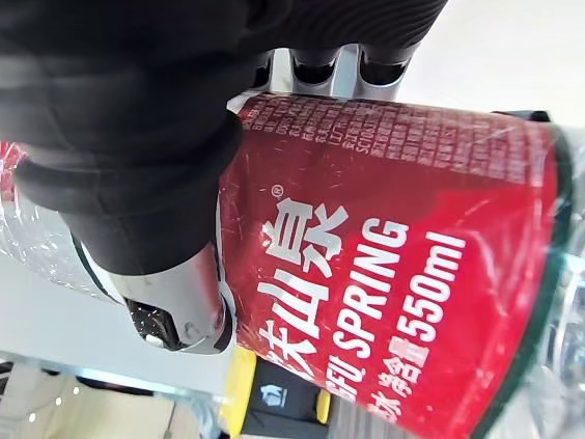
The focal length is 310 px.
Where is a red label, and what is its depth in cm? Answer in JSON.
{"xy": [386, 226], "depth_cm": 7.0}
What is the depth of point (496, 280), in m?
0.062
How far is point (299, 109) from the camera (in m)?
0.091
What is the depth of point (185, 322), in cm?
7.6
